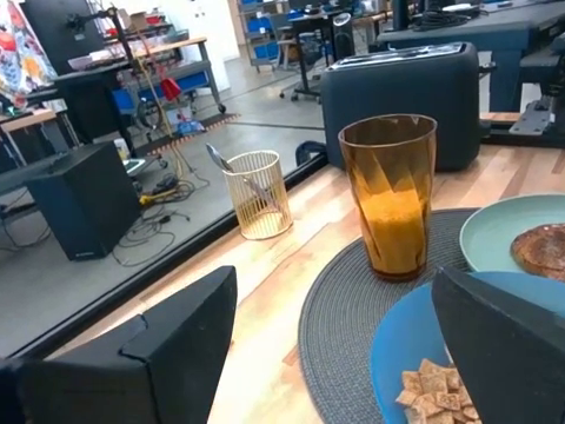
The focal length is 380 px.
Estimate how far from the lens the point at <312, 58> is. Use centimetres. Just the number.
529.0
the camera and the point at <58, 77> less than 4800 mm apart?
Yes
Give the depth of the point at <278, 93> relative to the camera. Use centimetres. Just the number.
555.7
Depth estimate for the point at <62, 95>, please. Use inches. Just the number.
122.5
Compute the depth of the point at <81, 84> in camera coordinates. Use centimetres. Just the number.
328.2
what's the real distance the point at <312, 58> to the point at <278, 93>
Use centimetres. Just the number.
68.6
